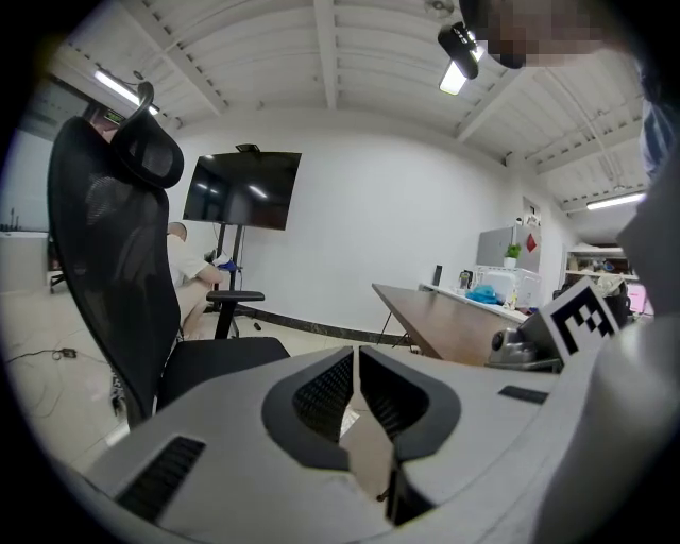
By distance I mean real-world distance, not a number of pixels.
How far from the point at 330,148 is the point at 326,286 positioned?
4.877ft

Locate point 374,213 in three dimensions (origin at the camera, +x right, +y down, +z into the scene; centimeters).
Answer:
(24.6, -53.9, 154.5)

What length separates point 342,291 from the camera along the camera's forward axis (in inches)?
62.44

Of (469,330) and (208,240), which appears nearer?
(469,330)

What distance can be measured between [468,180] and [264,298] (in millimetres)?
2328

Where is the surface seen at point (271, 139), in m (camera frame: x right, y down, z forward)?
(-0.920, -1.494, 1.472)

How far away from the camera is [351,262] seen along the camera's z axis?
61.87 inches

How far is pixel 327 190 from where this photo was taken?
5.004ft

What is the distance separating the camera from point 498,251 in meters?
1.27

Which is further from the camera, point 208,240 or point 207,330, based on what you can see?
point 208,240

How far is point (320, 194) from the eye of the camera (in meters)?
1.53

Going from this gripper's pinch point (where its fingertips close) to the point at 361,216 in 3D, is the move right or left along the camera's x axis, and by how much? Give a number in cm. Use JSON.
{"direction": "right", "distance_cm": 11.0}

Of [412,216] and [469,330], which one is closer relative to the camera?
[469,330]

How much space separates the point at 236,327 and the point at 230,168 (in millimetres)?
1409

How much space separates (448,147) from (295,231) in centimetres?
208.6

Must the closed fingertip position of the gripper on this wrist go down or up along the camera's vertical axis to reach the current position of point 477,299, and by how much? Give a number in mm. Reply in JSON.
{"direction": "down", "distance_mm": 148}

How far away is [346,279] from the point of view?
5.185ft

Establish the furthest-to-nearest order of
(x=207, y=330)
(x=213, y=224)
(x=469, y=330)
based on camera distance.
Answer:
(x=213, y=224)
(x=207, y=330)
(x=469, y=330)

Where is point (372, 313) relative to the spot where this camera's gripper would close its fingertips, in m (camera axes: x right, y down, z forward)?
(0.225, 0.435, 1.494)

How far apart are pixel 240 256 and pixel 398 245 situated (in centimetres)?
168.9

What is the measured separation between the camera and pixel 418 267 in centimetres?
158.2

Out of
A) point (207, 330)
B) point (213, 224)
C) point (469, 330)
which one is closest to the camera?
point (469, 330)

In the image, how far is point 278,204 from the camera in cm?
117.2

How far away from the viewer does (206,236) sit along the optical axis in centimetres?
151.0

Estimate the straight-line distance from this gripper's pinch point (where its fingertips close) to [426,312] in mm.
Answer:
501

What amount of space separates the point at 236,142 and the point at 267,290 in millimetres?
1904

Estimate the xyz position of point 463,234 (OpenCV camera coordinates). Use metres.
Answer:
(1.286, -0.368, 1.570)
